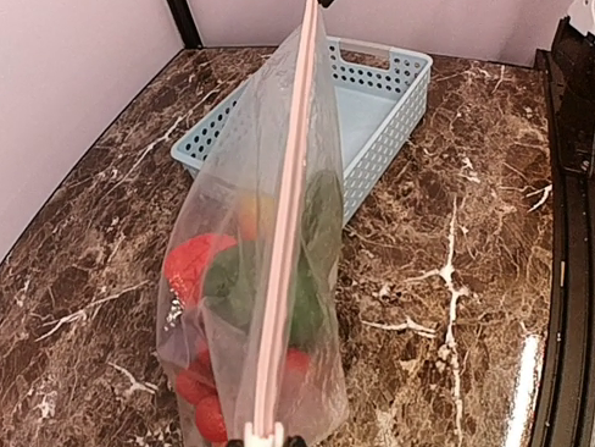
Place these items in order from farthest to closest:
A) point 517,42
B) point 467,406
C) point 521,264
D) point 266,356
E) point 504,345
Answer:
1. point 517,42
2. point 521,264
3. point 504,345
4. point 467,406
5. point 266,356

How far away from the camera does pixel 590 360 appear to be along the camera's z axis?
0.310 m

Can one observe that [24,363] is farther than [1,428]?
Yes

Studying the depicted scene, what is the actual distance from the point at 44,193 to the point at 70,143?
0.328ft

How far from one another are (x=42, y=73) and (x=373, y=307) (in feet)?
1.992

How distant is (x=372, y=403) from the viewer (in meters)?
0.334

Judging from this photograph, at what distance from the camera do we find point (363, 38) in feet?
2.469

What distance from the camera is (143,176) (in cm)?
57.8

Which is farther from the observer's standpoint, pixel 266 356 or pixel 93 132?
pixel 93 132

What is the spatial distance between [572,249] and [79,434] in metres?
0.550

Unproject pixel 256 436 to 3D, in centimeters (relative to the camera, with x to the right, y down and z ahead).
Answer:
(-0.9, 4.9, 8.8)

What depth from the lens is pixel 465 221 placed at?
43.3 centimetres

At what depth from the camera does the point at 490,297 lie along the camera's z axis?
37.4 centimetres

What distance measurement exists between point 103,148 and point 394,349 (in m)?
0.563

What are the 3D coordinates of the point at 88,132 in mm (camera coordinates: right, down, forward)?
(-374, -167, 678)

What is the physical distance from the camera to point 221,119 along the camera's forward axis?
513 mm

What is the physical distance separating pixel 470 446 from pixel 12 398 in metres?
0.485

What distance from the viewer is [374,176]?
47.3 cm

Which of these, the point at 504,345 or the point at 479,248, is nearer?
the point at 504,345

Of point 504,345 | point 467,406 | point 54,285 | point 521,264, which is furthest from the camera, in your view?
point 54,285

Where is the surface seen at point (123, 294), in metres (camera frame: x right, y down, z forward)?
(-0.200, 0.083, 0.451)

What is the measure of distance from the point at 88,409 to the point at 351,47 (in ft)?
1.850

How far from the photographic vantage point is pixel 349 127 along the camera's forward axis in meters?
0.556
